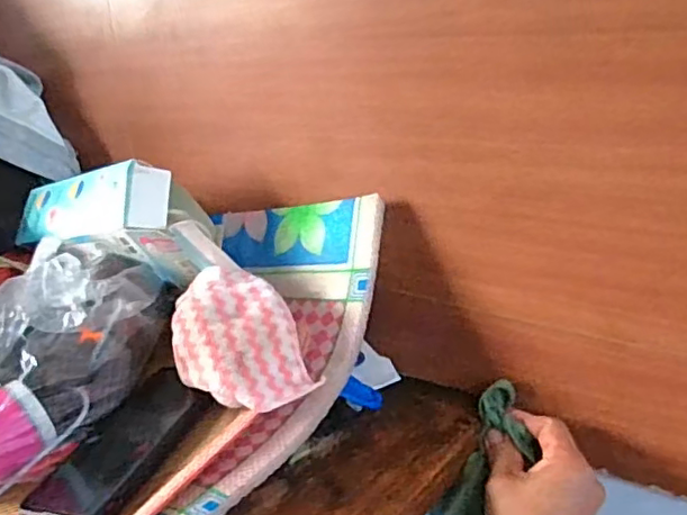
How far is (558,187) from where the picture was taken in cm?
44.9

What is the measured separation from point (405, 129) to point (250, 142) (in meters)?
0.159

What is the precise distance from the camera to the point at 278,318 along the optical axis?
48.9 centimetres

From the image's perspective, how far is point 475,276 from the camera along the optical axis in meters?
0.502

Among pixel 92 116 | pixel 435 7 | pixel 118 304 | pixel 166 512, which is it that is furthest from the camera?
pixel 92 116

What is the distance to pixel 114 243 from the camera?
22.97 inches

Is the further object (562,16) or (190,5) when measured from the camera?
(190,5)

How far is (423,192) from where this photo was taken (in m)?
0.505

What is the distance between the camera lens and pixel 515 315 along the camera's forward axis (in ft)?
1.614

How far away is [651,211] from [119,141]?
0.519 metres

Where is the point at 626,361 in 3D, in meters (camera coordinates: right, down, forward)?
(0.182, 0.069, 0.456)

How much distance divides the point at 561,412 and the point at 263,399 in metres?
0.216

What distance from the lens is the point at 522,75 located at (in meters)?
0.442

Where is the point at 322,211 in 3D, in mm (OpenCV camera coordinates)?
(-20, -37, 551)

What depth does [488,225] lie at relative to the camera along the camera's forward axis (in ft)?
1.587

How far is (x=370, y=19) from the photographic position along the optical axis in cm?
49.0

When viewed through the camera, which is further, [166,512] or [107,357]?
[107,357]

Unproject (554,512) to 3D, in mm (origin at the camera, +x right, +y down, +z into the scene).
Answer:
(132, 163, 432)

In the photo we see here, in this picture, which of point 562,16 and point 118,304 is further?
point 118,304

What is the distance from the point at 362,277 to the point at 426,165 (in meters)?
0.094

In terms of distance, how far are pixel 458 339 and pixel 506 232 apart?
0.097 m

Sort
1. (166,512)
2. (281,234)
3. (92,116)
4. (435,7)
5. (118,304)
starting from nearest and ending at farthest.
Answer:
(166,512), (435,7), (118,304), (281,234), (92,116)

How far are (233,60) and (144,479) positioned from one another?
1.167 ft
